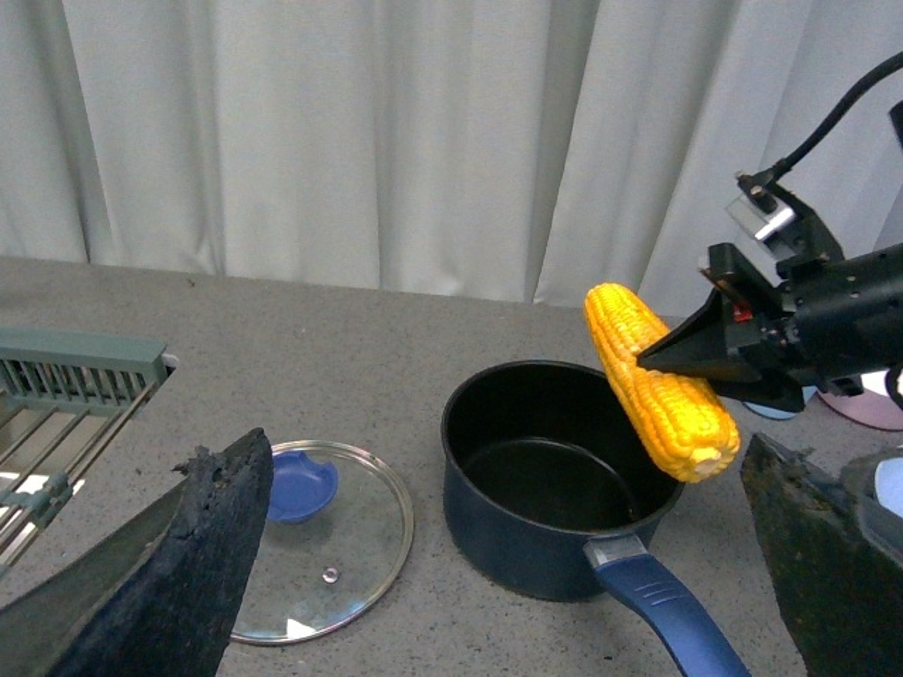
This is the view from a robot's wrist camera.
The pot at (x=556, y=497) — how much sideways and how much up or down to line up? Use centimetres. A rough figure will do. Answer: 7 cm right, 26 cm down
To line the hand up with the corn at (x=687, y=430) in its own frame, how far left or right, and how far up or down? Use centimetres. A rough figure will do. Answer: 11 cm right, 11 cm down
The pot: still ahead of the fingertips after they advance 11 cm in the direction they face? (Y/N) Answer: Y
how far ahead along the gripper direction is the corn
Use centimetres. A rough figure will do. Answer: Approximately 14 cm
